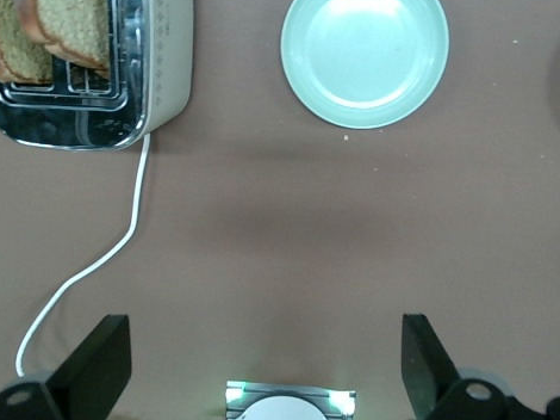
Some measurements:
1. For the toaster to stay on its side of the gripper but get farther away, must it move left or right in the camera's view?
Left.
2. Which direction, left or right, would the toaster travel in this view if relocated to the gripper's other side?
Right.
